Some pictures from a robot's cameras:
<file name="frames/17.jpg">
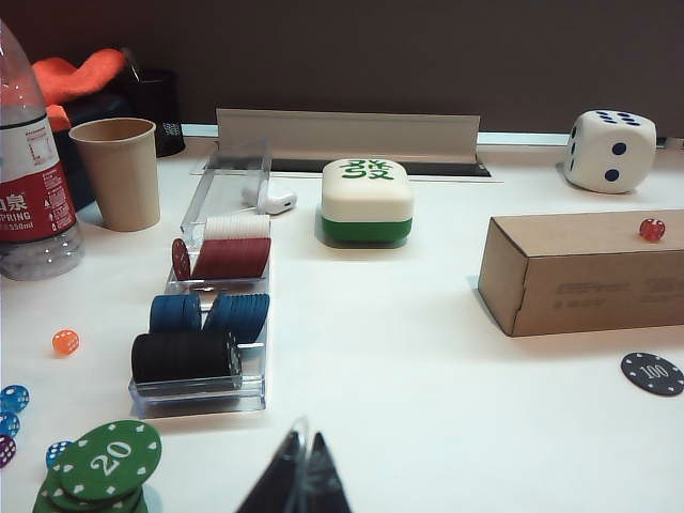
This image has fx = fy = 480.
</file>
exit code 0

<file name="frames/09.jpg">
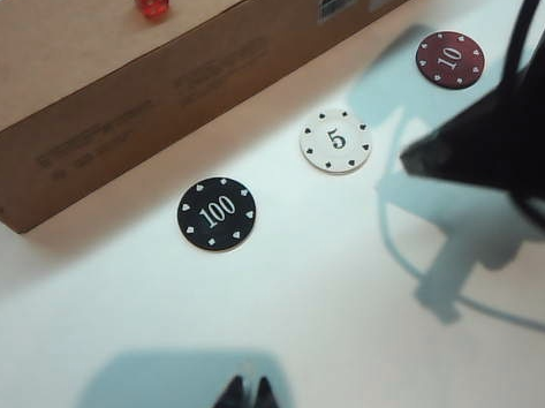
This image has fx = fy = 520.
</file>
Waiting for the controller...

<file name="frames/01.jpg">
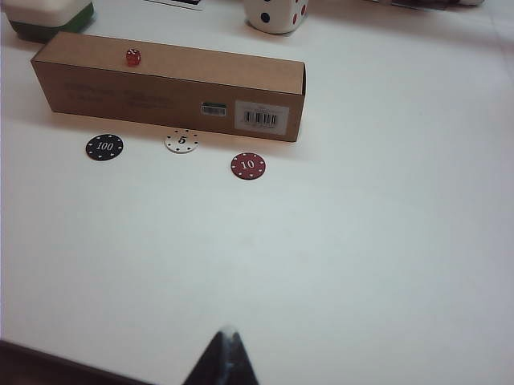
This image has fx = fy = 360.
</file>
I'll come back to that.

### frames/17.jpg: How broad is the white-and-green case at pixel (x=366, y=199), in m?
0.084 m

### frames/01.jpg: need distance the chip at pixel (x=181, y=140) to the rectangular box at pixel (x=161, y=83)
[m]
0.065 m

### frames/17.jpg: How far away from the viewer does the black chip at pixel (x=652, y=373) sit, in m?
0.323 m

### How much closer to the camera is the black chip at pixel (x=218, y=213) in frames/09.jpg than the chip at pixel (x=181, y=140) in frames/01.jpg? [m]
0.163 m

